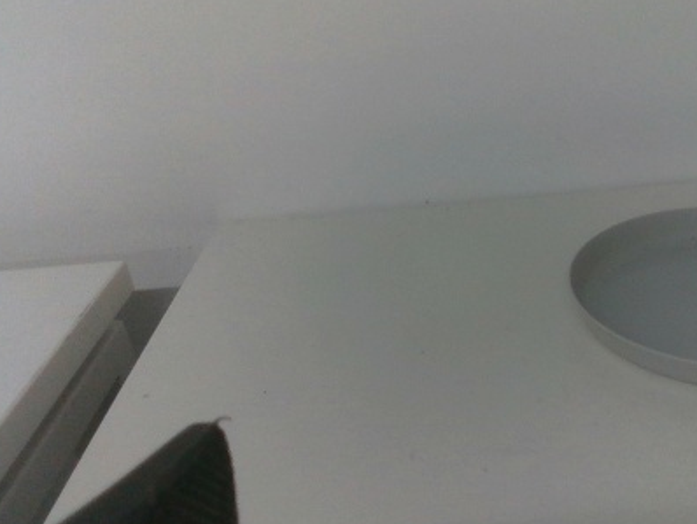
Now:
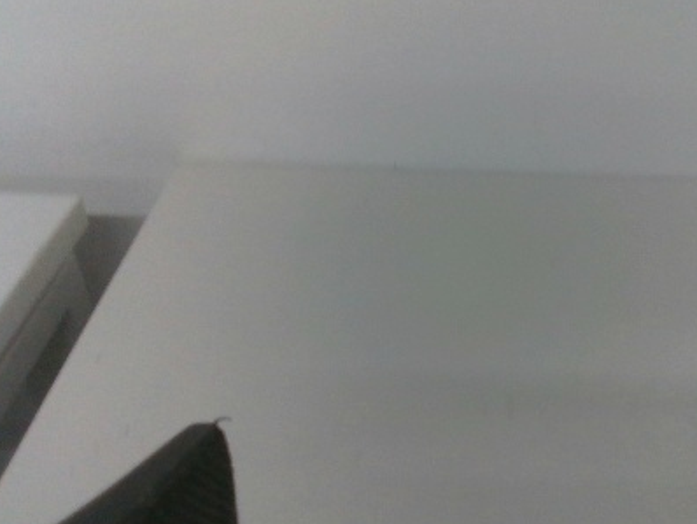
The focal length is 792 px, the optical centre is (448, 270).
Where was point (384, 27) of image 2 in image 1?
[399, 60]
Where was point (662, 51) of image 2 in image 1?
[673, 46]
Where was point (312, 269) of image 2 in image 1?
[352, 293]
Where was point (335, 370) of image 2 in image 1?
[381, 374]
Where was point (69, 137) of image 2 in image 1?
[113, 211]
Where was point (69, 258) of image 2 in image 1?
[117, 319]
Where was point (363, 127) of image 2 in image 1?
[390, 163]
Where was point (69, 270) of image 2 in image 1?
[117, 330]
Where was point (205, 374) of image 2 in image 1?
[251, 391]
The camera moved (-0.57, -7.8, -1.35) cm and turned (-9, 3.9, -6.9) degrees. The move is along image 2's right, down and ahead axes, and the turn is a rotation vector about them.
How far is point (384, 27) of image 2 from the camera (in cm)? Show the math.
Same point in image 1: (399, 60)
Lens distortion: small
Corrected for the turn = (399, 60) rotated by (9, -3.9, 6.9) degrees = (375, -90)
Parallax in y = -90 - 27 = -117 px
Pixels from centre = -90 - 270 = -360 px
Depth = (focal length * move down - pixels from centre * move ahead) / parallax = (792 * (-7.8) - (-360) * (-1.35)) / (-117) = (-6177.6 - 486) / (-117) = -6663.6 / (-117) = 57.0 cm
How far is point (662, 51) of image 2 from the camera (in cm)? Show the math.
Same point in image 1: (673, 46)
Lens distortion: small
Corrected for the turn = (673, 46) rotated by (9, -3.9, 6.9) degrees = (660, -63)
Parallax in y = -63 - 51 = -114 px
Pixels from centre = -63 - 270 = -333 px
Depth = (focal length * move down - pixels from centre * move ahead) / parallax = (792 * (-7.8) - (-333) * (-1.35)) / (-114) = (-6177.6 - 449.55) / (-114) = -6627.15 / (-114) = 58.1 cm
